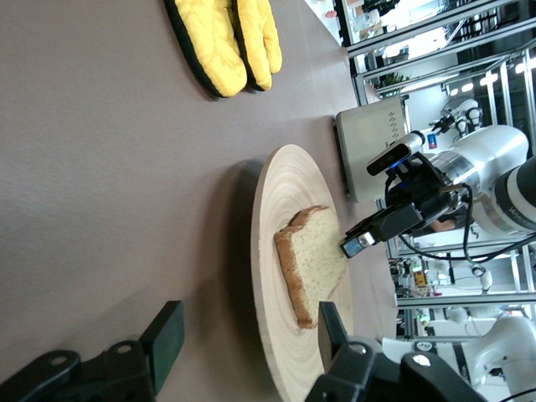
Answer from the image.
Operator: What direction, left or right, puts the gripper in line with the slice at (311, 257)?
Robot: right
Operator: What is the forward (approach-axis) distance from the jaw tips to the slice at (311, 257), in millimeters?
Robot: 211 mm
